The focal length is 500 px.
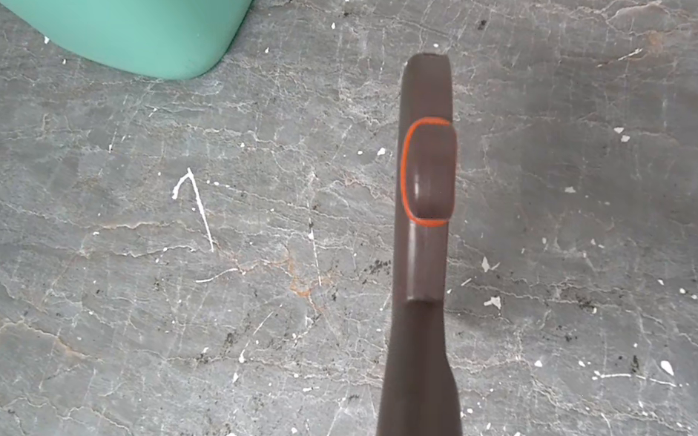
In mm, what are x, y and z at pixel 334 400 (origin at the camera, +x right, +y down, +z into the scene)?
(-9, 115, 328)

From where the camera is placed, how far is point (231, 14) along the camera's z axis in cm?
42.6

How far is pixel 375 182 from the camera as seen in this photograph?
36.9 centimetres

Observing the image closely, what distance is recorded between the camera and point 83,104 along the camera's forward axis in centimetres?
46.5

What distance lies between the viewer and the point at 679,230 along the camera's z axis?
30.0 centimetres

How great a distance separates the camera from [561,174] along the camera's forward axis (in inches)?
13.11

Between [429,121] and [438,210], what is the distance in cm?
2.8

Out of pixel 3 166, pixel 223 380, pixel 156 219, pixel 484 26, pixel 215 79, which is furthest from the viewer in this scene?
pixel 3 166

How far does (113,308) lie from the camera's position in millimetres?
395

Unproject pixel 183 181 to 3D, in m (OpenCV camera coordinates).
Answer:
(-0.126, -0.025, 0.414)

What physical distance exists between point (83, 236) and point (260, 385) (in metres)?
0.19

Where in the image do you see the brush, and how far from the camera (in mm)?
(425, 171), 146 mm

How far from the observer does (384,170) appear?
370mm

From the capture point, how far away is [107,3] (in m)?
0.35

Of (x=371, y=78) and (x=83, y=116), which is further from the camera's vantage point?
(x=83, y=116)

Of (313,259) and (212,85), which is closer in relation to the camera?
(313,259)

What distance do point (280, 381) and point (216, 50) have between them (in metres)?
0.25

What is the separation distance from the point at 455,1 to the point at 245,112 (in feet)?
0.61
